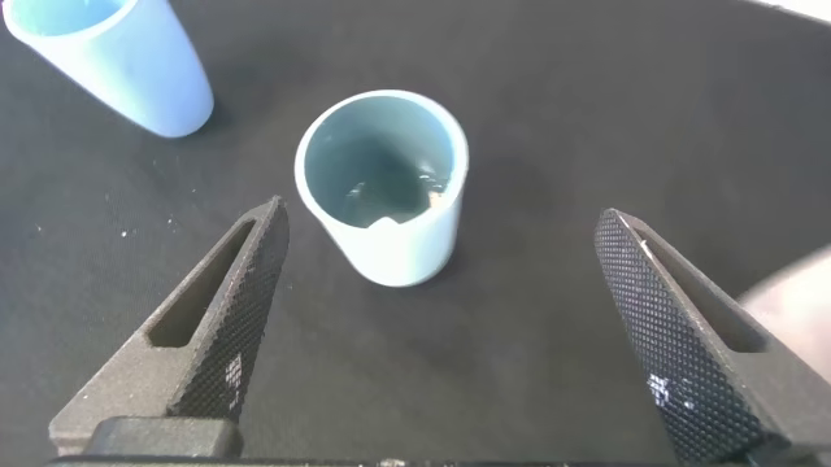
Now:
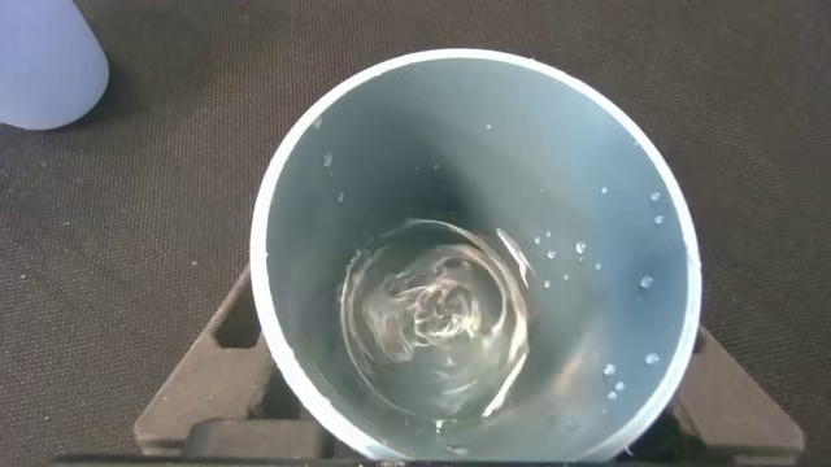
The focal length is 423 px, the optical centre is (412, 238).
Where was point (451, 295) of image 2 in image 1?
hidden
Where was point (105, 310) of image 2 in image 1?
[218, 238]
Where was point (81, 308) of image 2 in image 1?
[203, 237]
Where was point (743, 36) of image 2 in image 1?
[613, 67]
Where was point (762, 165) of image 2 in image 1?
[620, 145]
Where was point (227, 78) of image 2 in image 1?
[286, 104]
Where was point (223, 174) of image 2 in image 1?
[285, 160]
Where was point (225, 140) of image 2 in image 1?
[285, 141]
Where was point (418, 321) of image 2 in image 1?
hidden
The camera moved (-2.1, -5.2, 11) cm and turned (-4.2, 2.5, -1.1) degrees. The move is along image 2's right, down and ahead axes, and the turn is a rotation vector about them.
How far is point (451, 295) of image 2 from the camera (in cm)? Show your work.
Same point in image 1: hidden, so can't triangulate
Depth ≈ 16.5 cm
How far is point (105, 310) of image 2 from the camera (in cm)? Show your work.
Same point in image 1: (218, 238)
Lens distortion: small
With the camera's turn undone = (218, 238) rotated by (4.2, -2.5, 1.1) degrees = (195, 203)
Shift in y = 203 - 310 = -107 px
Pixels from centre = 203 - 238 = -35 px
Depth = (focal length · move down - pixels from centre · move ahead) / shift = (423 · (-5.2) - (-35) · 11) / (-107) = (-2199.6 - (-385)) / (-107) = -1814.6 / (-107) = 17.0 cm
